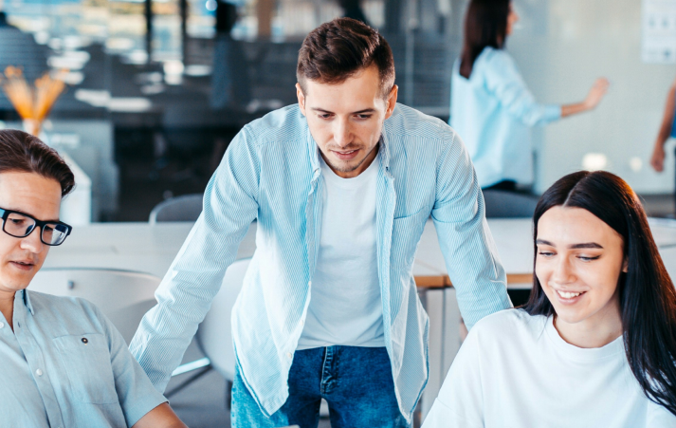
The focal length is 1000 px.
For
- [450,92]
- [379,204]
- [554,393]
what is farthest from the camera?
[450,92]

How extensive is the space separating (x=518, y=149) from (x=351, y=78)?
2752 mm

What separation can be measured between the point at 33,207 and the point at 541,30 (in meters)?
6.20

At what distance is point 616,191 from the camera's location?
5.59ft

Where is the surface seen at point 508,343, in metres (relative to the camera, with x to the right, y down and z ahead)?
(0.29, 0.22, 1.73)

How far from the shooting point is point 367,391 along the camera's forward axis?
2.09 m

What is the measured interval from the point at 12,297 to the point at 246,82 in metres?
5.66

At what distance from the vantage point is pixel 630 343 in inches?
65.5

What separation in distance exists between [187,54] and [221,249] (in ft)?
17.4

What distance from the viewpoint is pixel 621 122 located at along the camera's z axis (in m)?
7.27

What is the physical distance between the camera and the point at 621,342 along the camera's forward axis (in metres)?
1.69

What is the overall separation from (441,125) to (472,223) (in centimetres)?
21

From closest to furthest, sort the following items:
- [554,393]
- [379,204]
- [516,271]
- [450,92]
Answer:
1. [554,393]
2. [379,204]
3. [516,271]
4. [450,92]

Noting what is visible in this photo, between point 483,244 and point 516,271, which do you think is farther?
point 516,271

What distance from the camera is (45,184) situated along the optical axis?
1606mm

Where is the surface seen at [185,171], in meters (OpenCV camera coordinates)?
(-1.11, -0.31, 7.24)

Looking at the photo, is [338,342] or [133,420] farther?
[338,342]

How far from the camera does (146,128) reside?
23.2 ft

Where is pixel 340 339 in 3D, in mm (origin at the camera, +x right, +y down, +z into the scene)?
(6, 258, 2060)

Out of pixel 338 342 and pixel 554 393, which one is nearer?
pixel 554 393

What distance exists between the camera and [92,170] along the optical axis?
672 cm

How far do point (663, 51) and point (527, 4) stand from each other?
1001mm

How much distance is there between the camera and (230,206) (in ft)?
6.43
